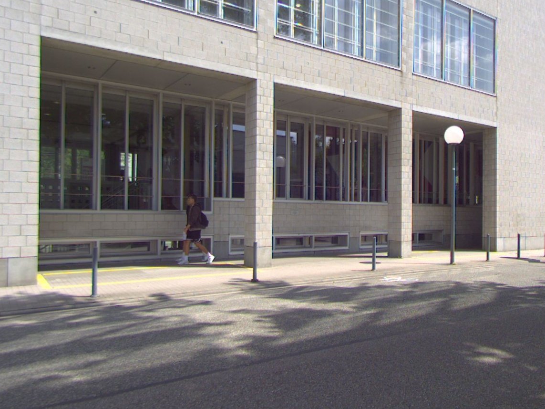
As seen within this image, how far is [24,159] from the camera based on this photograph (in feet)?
31.6

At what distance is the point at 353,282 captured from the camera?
359 inches

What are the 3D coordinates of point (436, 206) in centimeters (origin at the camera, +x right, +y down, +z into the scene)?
(713, 7, 1987)

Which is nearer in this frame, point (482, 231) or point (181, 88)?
point (181, 88)

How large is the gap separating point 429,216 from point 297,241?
6906mm

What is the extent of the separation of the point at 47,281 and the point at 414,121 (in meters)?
14.7

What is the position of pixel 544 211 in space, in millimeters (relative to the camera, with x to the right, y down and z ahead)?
(12109, 294, 19829)

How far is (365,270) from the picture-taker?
11.0 metres

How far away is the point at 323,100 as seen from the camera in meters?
15.3

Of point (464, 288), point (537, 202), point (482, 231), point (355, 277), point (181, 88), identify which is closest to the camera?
point (464, 288)

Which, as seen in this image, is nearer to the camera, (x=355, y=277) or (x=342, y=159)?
(x=355, y=277)

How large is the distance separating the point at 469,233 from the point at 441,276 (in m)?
12.7

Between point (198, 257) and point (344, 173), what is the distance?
699cm

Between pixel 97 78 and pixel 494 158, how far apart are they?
14.4m

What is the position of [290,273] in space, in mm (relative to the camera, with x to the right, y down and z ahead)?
(420, 1455, 10292)

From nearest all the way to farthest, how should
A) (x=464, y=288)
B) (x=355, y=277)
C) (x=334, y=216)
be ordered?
1. (x=464, y=288)
2. (x=355, y=277)
3. (x=334, y=216)

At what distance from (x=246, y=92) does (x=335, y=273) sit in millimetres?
5234

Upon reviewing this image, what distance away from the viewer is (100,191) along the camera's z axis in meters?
15.4

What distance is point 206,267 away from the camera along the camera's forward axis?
10800 mm

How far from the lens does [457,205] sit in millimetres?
20676

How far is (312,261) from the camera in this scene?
12173 mm

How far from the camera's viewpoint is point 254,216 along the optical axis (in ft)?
40.4

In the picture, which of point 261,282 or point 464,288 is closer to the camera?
point 464,288
